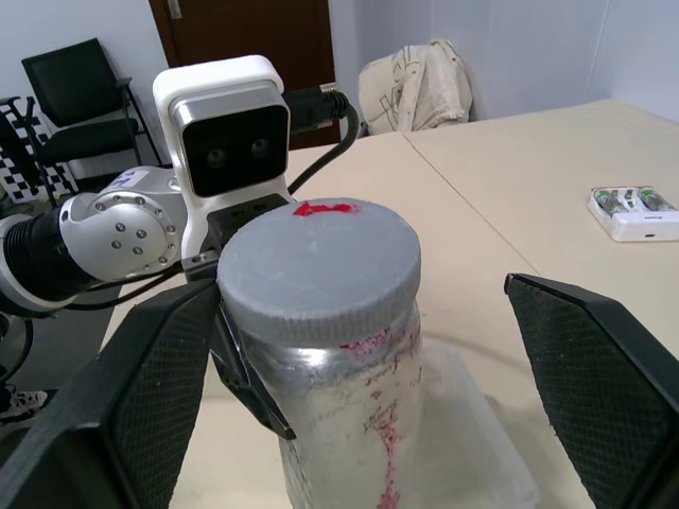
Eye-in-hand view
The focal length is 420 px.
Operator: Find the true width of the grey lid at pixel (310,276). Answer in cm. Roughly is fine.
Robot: 5 cm
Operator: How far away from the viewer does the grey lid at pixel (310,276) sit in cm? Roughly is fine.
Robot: 9 cm
